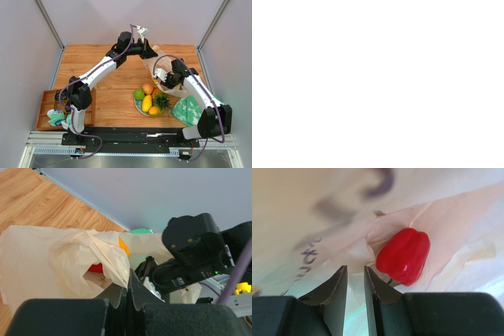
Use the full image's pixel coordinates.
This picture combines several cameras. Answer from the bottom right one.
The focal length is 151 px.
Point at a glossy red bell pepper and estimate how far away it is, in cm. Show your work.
Location: (403, 255)
Endpoints: (392, 279), (415, 229)
Span in the image = sqrt((415 - 392)^2 + (279 - 229)^2) = 55 px
Real span: about 9.1 cm
Depth = focal length * real span / span in the image = 151 * 9.1 / 55 = 25.0 cm
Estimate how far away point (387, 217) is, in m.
0.248
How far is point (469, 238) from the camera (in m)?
0.312
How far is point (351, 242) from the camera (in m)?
0.250
